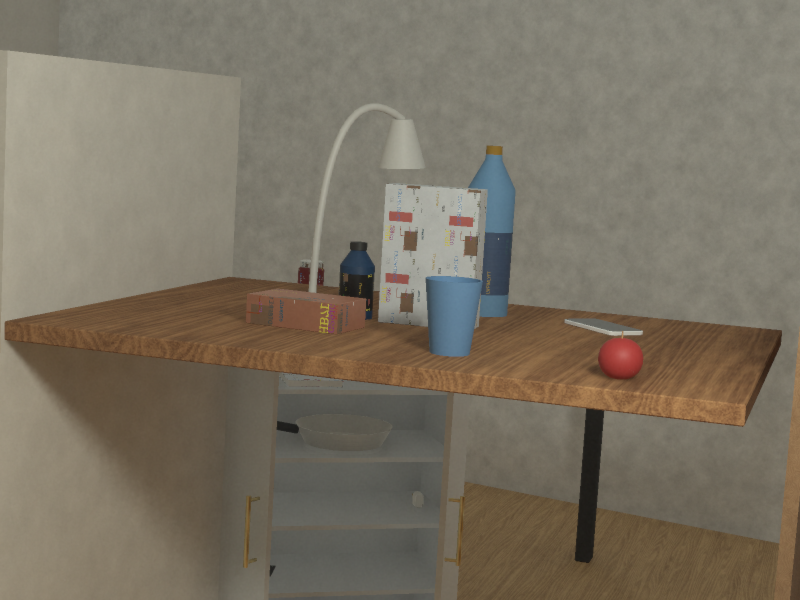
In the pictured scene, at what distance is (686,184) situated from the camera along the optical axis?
472.8cm

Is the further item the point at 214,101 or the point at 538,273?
the point at 538,273

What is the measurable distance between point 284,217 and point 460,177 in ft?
2.573

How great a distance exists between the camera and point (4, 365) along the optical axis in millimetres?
2242

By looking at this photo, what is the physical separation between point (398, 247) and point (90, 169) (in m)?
0.541

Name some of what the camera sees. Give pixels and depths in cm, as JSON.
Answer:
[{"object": "bottle", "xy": [358, 275], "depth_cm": 246.9}, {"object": "phone", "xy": [603, 327], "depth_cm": 250.6}]

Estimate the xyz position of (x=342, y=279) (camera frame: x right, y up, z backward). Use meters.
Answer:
(-0.100, 0.036, -2.482)

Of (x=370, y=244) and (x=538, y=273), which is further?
(x=370, y=244)

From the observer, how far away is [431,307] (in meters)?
2.146

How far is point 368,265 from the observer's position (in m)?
2.476

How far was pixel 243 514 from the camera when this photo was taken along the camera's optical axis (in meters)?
3.070

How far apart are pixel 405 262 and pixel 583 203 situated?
2566mm

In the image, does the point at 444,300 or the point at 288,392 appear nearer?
the point at 444,300

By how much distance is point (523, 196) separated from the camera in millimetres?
5027

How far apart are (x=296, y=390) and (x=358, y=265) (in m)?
0.900

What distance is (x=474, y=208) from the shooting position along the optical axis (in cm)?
239.8

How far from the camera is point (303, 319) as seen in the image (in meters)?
2.317

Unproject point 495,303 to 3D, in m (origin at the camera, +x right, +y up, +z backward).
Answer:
(0.175, -0.006, -2.616)
